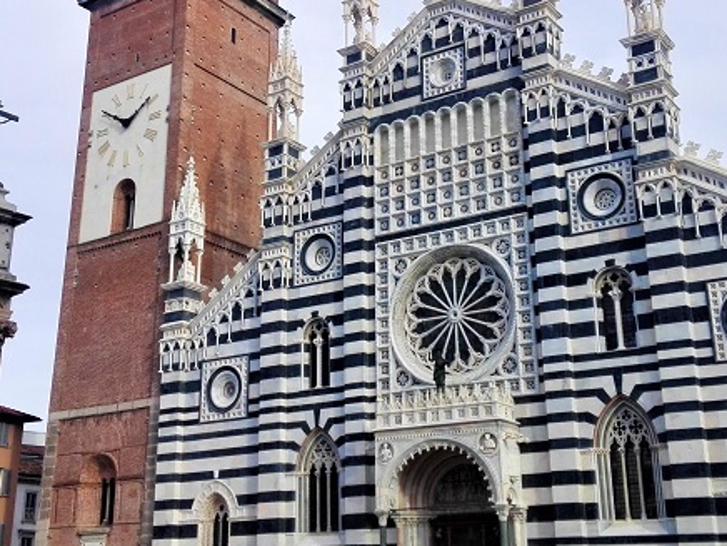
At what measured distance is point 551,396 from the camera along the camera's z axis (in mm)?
30585

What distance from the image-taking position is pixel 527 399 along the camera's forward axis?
3122 centimetres

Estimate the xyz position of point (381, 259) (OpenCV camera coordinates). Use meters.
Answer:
(0.56, -0.44, 35.27)

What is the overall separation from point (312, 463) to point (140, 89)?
1682cm

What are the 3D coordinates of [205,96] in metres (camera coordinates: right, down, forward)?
(-6.12, -6.86, 42.53)

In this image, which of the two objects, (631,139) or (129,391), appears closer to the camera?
(631,139)

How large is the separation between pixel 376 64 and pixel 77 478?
18.1 meters

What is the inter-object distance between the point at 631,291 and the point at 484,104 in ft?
25.7

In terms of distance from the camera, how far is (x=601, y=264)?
101 feet

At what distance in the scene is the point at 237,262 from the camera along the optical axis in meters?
42.8

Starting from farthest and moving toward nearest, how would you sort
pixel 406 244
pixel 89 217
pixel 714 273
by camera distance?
pixel 89 217 > pixel 406 244 > pixel 714 273

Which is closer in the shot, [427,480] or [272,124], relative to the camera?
[427,480]

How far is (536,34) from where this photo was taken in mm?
33607

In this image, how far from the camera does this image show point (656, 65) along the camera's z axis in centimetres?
3127

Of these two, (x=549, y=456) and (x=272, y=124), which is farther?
(x=272, y=124)

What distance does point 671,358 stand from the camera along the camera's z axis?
2881 cm

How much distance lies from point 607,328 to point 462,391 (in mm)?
4507

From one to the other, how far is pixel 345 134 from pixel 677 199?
11.9 meters

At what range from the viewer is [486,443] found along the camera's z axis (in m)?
30.2

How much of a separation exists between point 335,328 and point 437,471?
585cm

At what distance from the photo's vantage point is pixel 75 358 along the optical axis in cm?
4158

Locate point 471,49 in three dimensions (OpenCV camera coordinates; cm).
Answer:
(346, -719, 3518)

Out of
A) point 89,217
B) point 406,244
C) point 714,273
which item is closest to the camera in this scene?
point 714,273
